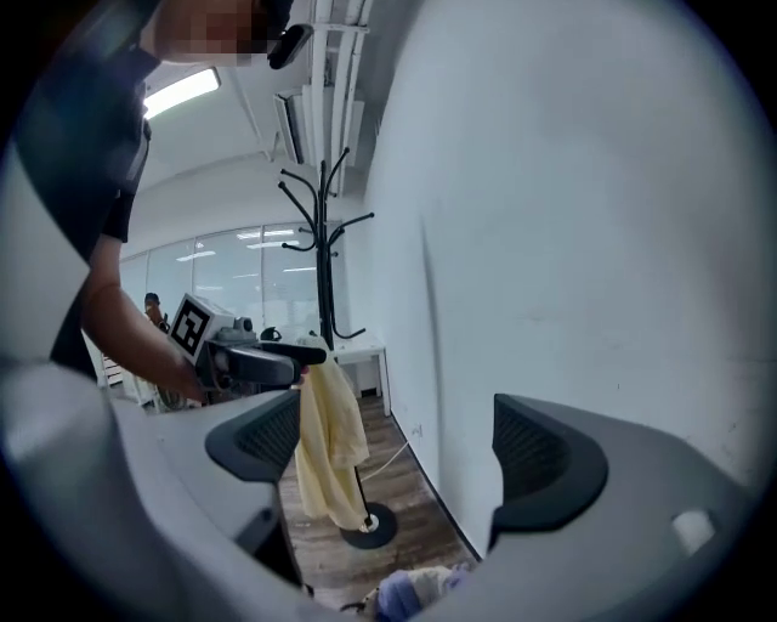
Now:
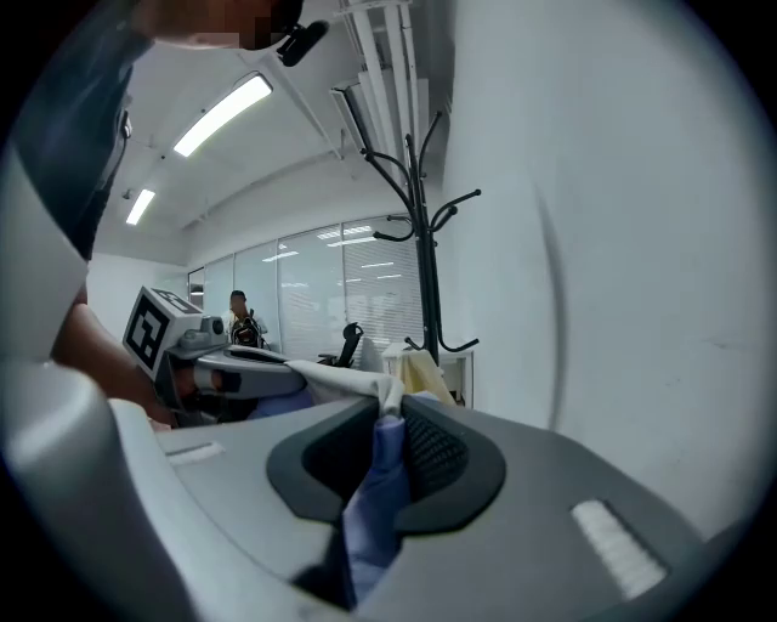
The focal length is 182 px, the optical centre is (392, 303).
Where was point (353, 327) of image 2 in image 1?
[271, 331]
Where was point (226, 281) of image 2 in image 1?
[139, 281]
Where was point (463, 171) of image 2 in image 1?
[380, 187]
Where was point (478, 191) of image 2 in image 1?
[372, 214]
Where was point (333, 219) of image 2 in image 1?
[254, 220]
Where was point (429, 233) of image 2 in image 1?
[326, 248]
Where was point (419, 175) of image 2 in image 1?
[325, 198]
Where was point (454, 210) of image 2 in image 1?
[342, 231]
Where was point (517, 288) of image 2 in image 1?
[408, 291]
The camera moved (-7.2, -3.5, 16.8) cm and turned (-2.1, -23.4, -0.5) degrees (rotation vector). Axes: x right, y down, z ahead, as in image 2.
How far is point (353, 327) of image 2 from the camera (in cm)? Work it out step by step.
In image 1: (271, 331)
Lens distortion: too large to triangulate
Estimated depth: about 206.2 cm
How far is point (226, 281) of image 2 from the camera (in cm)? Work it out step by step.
In image 1: (139, 281)
Lens distortion: too large to triangulate
Estimated depth: about 264.0 cm
